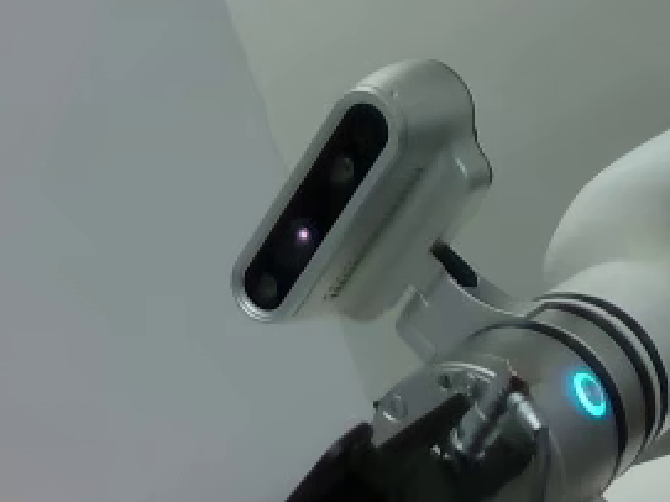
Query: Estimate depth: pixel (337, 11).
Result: 222.5 centimetres
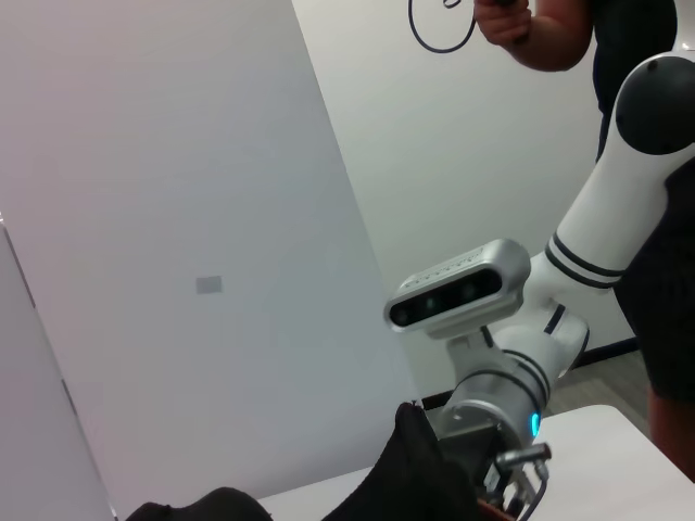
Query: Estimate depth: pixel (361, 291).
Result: 81.5 centimetres
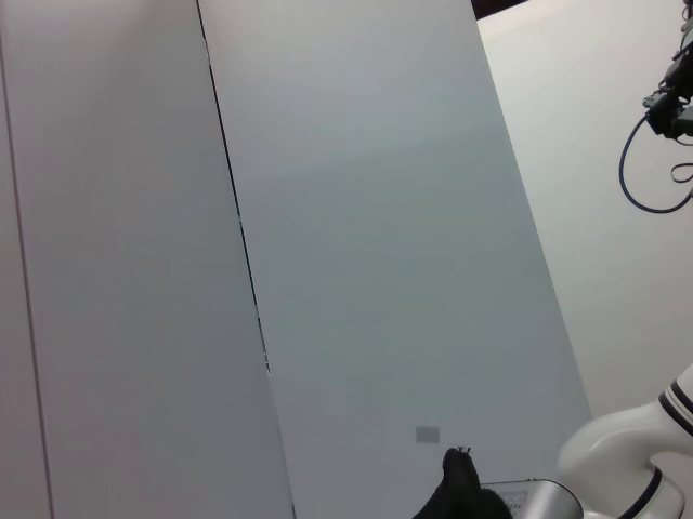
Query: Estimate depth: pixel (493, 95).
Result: 91.0 centimetres
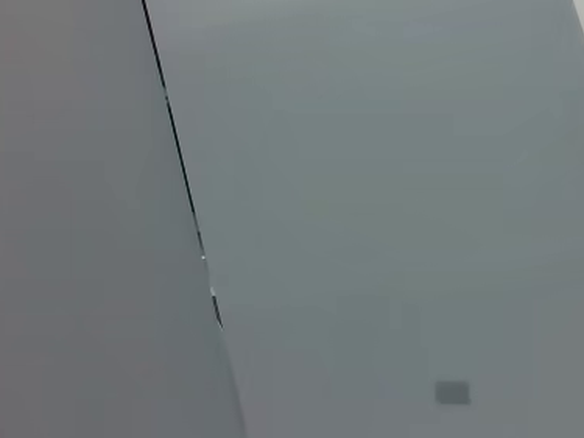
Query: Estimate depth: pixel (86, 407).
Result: 71.4 centimetres
